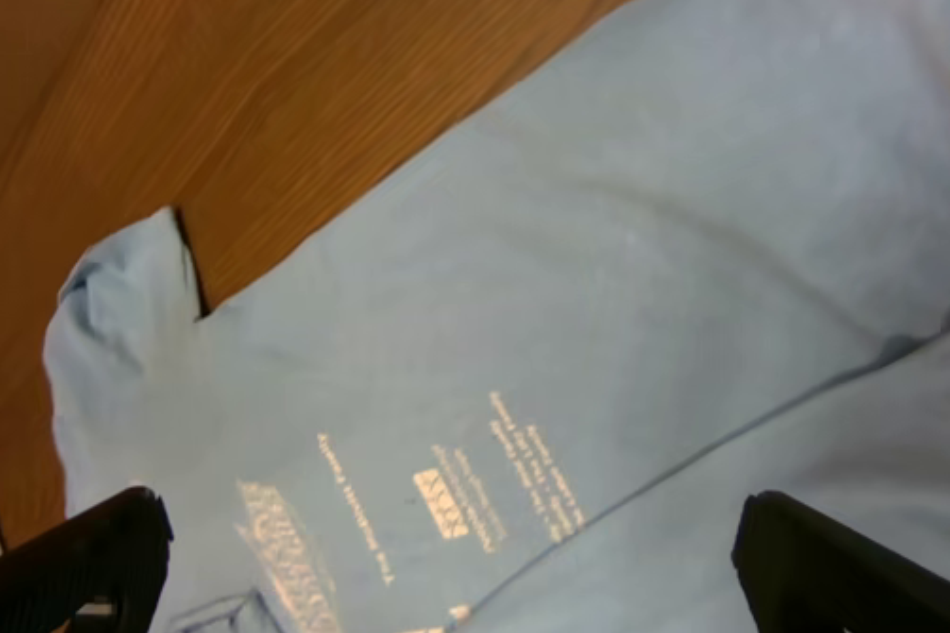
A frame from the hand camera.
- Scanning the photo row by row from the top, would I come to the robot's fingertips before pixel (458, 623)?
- Yes
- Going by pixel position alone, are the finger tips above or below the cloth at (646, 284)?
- Below
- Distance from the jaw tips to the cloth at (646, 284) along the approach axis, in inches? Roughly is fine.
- Roughly 7in
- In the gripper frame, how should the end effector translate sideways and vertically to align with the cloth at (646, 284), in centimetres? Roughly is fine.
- 9cm right, 4cm down
